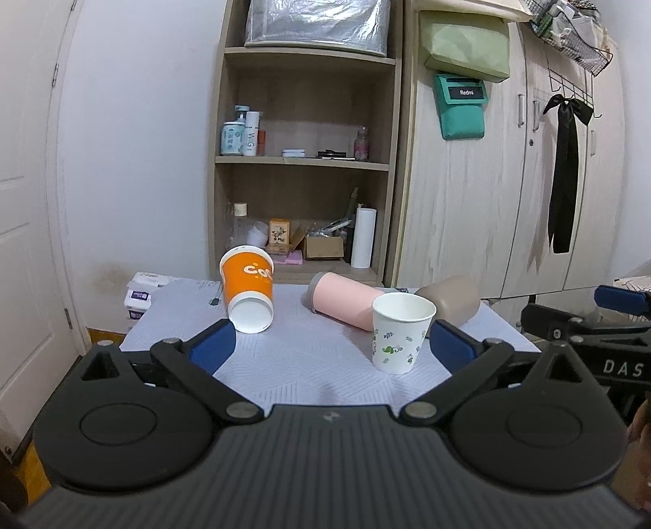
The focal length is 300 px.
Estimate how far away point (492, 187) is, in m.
0.737
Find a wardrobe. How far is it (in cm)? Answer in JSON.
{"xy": [473, 212], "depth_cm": 75.1}
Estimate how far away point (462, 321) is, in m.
0.403
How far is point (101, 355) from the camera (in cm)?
7.4
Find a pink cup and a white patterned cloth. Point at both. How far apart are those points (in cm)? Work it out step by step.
Pink cup: at (342, 298), depth ≈ 40.9 cm
White patterned cloth: at (308, 359), depth ≈ 33.8 cm
Offset across the image ≈ 7.4 cm
Depth offset = 40.9 - 33.8 = 7.1 cm
Distance = sqrt(offset across the image^2 + depth offset^2) = sqrt(7.4^2 + 7.1^2) = 10.3 cm
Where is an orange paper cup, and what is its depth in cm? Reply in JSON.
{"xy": [245, 267], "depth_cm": 41.6}
